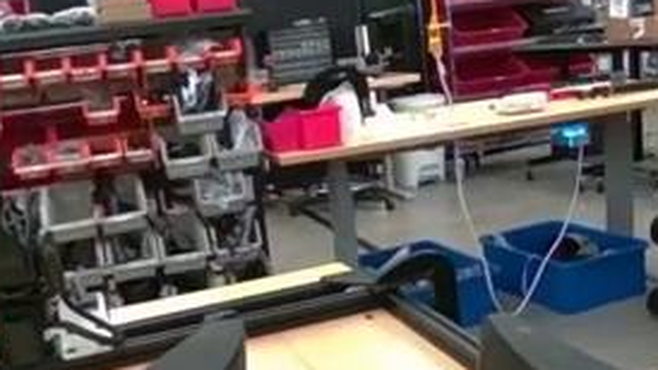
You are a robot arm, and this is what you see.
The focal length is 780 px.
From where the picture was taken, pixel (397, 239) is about 376.9cm away.
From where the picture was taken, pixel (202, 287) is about 237.1cm away.
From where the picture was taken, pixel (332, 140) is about 249.2cm away.
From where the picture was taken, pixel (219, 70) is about 235.9cm away.
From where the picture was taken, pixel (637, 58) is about 399.8cm away.
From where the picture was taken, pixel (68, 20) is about 226.7cm away.
